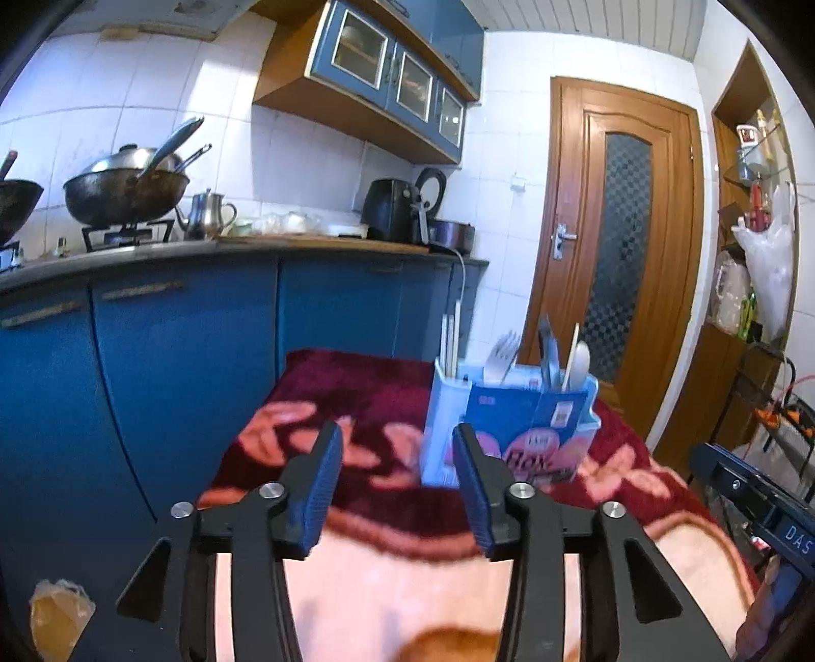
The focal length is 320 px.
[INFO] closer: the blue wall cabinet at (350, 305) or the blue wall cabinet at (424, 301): The blue wall cabinet at (350, 305).
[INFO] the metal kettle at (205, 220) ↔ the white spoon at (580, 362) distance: 973 mm.
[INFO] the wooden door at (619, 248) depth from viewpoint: 1185 mm.
